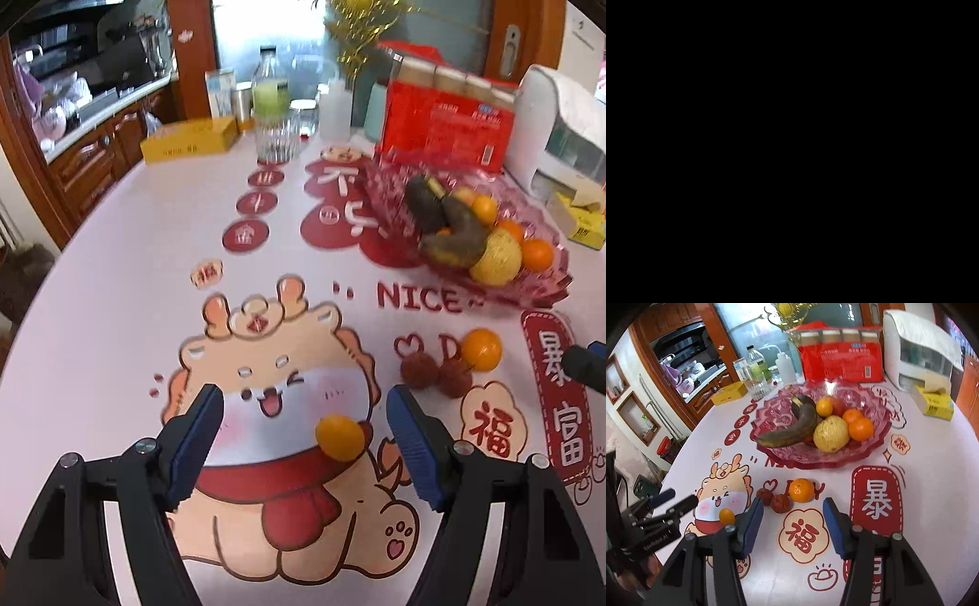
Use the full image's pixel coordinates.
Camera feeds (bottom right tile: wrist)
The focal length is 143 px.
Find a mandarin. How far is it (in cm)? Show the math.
Pixel: (801, 490)
Edges: (788, 490), (814, 490)
Apparent size = 814 - 788 = 26 px
Physical size ≈ 4.1 cm
Depth = focal length × physical size / apparent size = 143 × 4.1 / 26 = 22.5 cm
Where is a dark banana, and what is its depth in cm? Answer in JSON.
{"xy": [792, 434], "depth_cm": 22.2}
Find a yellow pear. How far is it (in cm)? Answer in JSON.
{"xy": [831, 434], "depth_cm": 22.3}
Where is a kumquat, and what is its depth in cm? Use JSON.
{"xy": [727, 516], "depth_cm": 22.6}
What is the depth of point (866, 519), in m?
0.189
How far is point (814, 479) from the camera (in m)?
0.254
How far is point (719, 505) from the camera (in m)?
0.271
